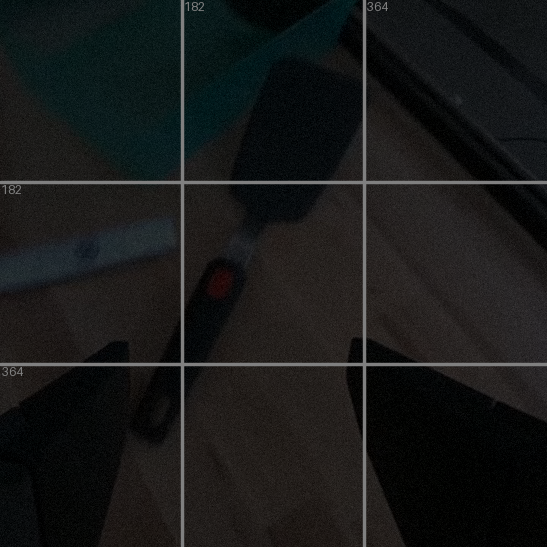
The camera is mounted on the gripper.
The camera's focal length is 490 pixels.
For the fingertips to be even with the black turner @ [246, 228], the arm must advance 24.2 centimeters.
